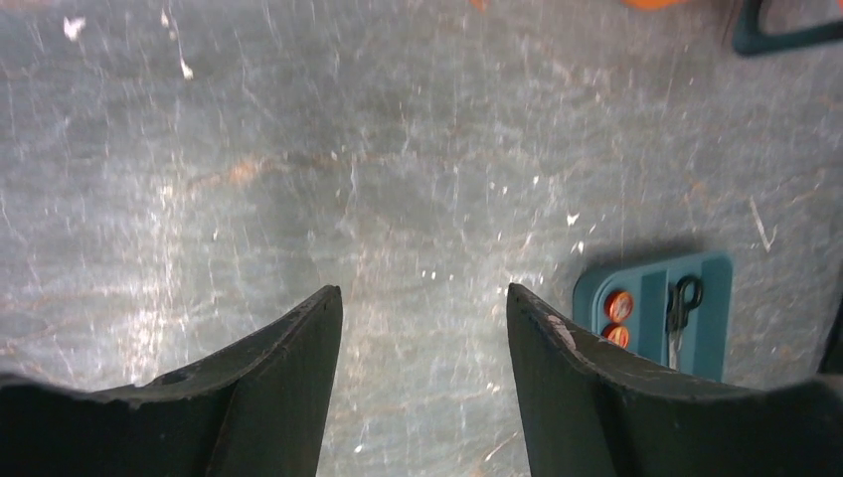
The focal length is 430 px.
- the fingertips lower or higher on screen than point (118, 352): higher
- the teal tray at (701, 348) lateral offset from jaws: 26 cm to the right
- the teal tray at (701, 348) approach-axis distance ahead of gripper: 10 cm
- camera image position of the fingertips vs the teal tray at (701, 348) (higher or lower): higher
